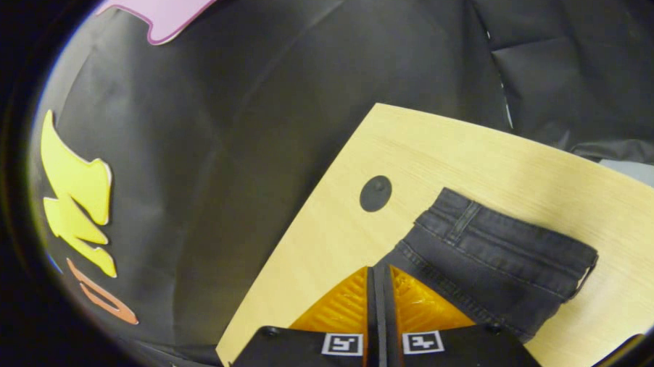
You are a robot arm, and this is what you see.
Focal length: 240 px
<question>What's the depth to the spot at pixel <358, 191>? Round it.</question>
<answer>13 in</answer>
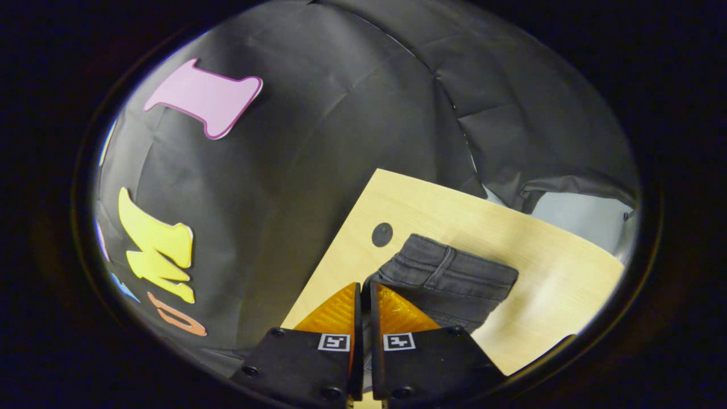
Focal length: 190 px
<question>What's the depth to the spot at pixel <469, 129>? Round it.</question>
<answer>22 in</answer>
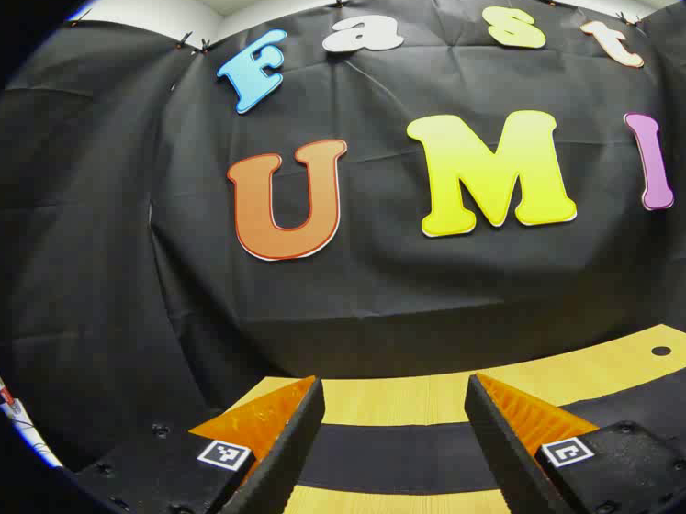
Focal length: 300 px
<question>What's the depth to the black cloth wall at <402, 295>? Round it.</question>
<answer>21 in</answer>
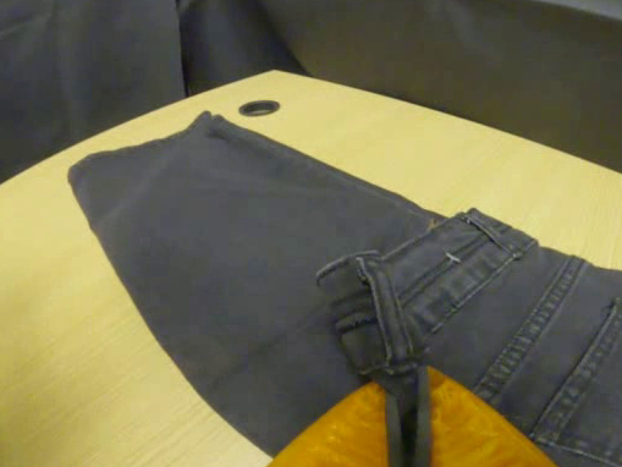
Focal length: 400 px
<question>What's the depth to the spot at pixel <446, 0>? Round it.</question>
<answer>14 in</answer>
